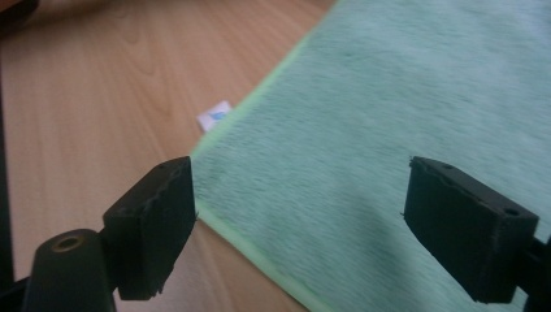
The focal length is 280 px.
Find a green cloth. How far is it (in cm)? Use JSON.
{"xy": [413, 78], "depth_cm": 16.4}
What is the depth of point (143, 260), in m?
0.064
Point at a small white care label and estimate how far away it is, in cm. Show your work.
Pixel: (209, 118)
Opposite edges: (200, 125), (230, 106)
Span in the image = sqrt((230 - 200)^2 + (125 - 106)^2) = 36 px
Actual span: about 2.1 cm
Distance = focal length * actual span / span in the image = 280 * 2.1 / 36 = 16.3 cm
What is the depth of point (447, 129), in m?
0.146
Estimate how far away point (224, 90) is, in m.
0.178
